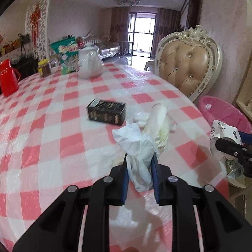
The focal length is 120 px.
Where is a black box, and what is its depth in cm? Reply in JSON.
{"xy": [106, 113], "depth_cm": 25.0}
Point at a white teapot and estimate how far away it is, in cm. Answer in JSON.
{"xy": [90, 63], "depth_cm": 40.7}
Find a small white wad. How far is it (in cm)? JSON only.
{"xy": [141, 117], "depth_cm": 25.7}
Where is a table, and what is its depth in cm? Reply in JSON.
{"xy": [44, 120], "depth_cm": 25.6}
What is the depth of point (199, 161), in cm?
21.3
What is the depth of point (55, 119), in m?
0.263
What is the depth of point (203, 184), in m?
0.177
